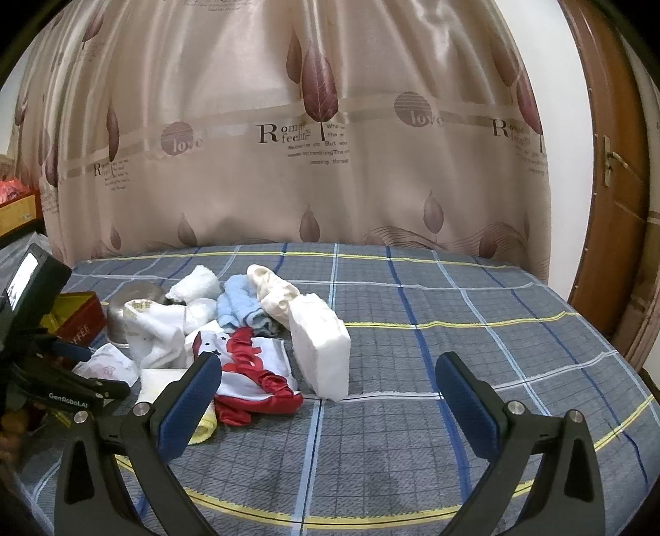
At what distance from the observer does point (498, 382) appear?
0.637 ft

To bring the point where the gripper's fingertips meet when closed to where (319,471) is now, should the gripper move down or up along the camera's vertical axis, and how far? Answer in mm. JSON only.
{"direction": "down", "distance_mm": 89}

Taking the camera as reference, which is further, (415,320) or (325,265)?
(325,265)

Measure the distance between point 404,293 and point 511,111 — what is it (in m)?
0.457

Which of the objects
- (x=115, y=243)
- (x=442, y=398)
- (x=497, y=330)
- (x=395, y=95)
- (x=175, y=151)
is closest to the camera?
(x=442, y=398)

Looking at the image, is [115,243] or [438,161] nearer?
[438,161]

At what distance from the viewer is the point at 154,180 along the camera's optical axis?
0.446 m

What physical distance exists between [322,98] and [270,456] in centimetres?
49.1

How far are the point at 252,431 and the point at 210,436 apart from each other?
1.34 inches

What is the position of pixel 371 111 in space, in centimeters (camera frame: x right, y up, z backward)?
(8.2, 32.5, -40.9)

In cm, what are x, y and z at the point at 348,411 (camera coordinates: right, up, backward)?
(1.6, -10.5, -18.4)

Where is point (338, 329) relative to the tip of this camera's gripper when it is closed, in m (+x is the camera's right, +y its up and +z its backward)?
(0.006, 0.002, -0.044)

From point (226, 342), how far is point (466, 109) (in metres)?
0.595

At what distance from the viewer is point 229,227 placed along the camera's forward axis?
1.686 ft

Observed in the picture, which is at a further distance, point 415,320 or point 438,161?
point 438,161

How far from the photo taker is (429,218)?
506mm

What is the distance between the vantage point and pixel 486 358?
0.746ft

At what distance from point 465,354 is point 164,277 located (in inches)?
19.87

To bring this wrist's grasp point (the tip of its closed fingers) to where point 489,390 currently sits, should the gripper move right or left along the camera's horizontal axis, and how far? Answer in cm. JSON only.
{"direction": "right", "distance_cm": 5.4}

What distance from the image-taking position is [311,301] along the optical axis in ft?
0.683

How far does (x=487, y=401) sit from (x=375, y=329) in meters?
0.226

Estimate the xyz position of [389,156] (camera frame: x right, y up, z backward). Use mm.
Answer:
(119, 244, -450)

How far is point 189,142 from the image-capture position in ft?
1.402

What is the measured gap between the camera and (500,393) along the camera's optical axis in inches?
7.14

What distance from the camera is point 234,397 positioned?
0.500 feet

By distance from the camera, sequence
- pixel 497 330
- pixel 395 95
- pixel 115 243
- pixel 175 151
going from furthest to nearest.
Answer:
pixel 115 243, pixel 175 151, pixel 395 95, pixel 497 330

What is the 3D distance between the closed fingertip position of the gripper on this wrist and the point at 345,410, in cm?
8.8
